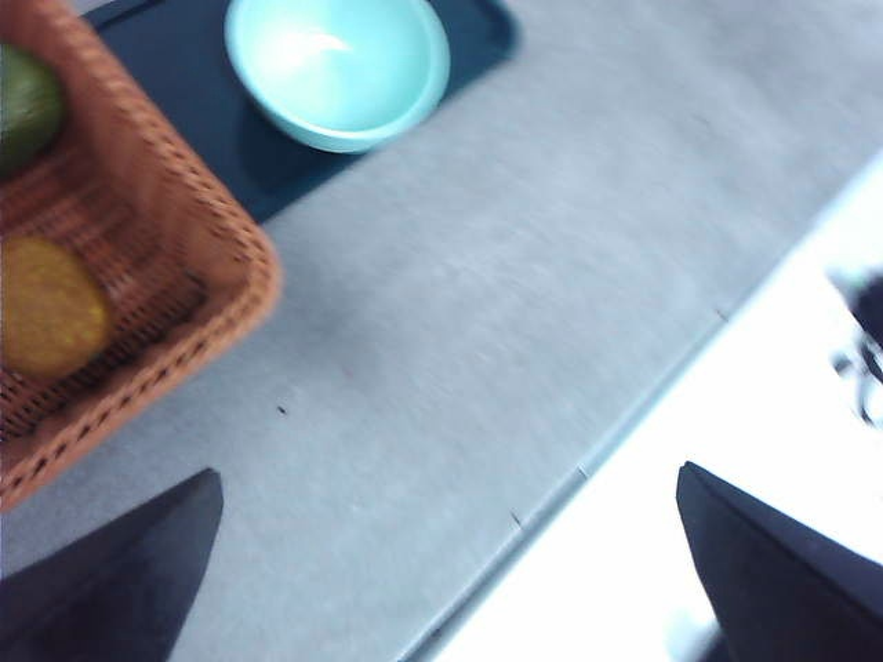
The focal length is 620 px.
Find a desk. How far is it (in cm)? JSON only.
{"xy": [552, 275], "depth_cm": 43.4}
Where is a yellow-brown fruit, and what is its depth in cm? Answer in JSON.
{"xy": [50, 306], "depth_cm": 29.4}
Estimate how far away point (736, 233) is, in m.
0.486
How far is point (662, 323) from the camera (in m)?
0.449
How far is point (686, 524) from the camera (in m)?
0.117
